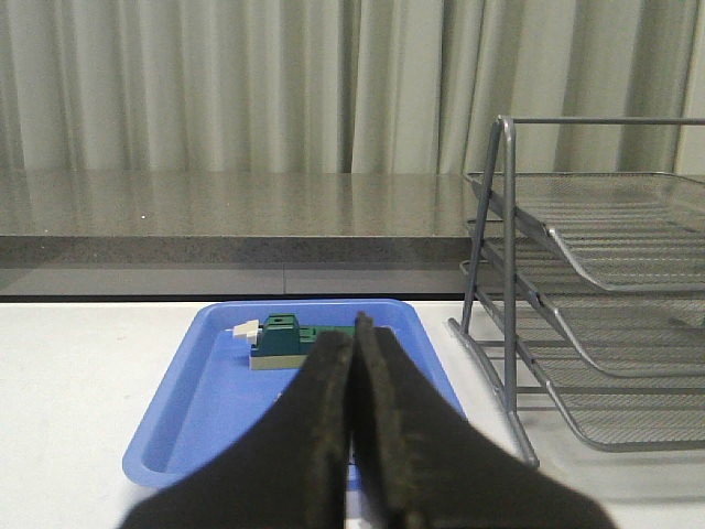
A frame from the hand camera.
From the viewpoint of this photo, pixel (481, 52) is 1368 mm away.
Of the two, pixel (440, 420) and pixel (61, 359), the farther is pixel (61, 359).
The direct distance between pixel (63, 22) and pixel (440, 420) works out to 1465 mm.
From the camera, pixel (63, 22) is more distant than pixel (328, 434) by 1185 mm.
